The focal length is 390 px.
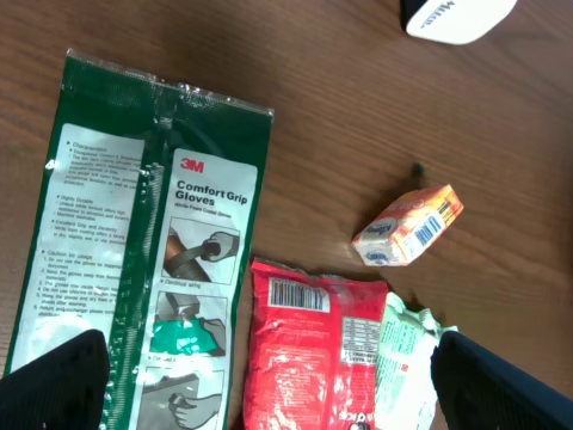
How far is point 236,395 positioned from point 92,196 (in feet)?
0.542

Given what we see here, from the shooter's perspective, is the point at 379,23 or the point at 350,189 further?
the point at 379,23

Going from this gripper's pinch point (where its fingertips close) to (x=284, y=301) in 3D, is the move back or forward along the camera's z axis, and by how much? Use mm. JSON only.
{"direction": "forward", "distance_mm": 171}

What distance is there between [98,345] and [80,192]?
0.170 meters

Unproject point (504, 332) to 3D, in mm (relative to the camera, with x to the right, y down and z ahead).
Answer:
(212, 115, 387)

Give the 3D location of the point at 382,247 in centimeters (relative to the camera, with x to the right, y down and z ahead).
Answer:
(6.8, 2.4, 28.2)

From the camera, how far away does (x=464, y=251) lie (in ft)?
1.227

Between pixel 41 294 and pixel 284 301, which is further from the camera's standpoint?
pixel 284 301

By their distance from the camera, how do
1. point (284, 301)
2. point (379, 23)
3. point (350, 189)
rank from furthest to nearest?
point (379, 23), point (350, 189), point (284, 301)

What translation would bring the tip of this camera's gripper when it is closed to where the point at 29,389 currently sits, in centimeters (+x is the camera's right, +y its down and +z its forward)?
(-3.9, -0.4, -3.0)

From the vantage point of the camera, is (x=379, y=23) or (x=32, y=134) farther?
(x=379, y=23)

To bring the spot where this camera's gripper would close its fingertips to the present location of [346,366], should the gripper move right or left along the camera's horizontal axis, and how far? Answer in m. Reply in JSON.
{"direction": "right", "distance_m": 0.047}

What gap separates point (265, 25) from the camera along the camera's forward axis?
30.7 cm

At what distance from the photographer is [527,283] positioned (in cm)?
40.6

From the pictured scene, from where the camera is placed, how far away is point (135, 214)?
0.794 ft

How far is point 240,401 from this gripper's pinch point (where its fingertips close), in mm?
200

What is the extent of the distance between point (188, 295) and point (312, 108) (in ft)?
0.581

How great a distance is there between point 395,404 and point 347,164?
19.0cm

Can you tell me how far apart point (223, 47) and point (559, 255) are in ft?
1.334

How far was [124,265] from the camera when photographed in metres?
0.238

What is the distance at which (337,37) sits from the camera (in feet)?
1.097

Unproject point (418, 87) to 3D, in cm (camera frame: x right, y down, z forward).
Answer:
(12.3, -11.9, 36.8)

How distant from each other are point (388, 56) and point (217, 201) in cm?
21.4

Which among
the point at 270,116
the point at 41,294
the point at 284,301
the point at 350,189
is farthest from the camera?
the point at 350,189

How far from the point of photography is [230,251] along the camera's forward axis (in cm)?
26.6

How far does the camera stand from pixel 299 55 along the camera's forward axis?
0.317m

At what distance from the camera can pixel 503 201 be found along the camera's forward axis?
40.1cm
